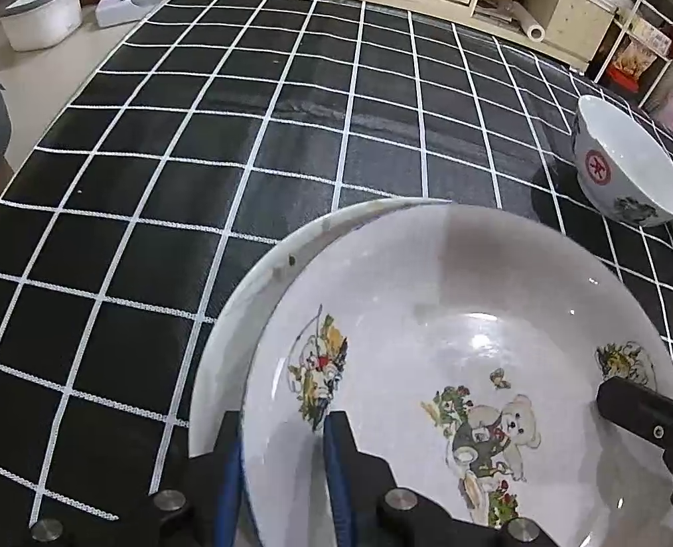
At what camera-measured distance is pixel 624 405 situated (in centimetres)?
12.5

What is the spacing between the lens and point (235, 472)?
0.08m

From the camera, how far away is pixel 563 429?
0.14 meters

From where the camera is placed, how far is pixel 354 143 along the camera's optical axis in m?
0.24

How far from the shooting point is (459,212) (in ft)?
0.50

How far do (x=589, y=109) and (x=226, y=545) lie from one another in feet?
1.10

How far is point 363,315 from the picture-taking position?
0.14m

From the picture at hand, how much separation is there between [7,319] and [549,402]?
247 millimetres

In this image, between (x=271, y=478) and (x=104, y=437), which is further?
(x=104, y=437)

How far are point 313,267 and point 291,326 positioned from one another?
2.0 cm

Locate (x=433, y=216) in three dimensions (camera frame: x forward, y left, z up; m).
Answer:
(0.149, -0.037, 0.022)

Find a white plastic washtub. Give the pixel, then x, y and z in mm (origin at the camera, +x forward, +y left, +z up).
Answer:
[41, 12], at (851, 898, 896)

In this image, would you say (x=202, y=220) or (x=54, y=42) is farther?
(x=54, y=42)

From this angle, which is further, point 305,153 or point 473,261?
point 305,153

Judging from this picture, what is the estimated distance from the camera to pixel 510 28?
1.31 meters

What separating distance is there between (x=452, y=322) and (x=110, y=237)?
0.16m

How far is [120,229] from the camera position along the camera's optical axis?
18.3 centimetres

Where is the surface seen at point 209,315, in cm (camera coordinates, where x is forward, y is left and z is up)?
(16.9, 5.5, -1.8)
